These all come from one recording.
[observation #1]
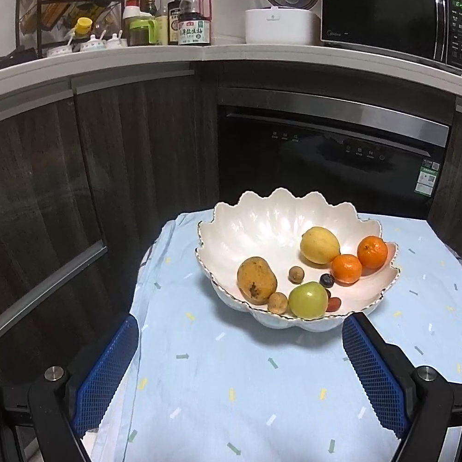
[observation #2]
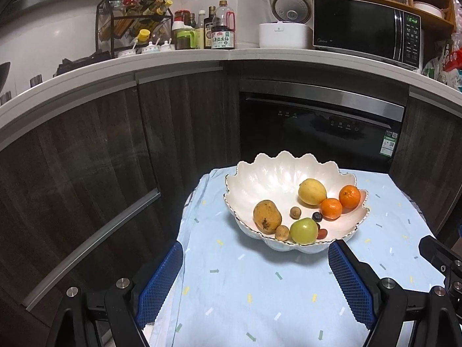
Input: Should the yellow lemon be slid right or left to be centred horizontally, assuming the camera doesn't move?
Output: Left.
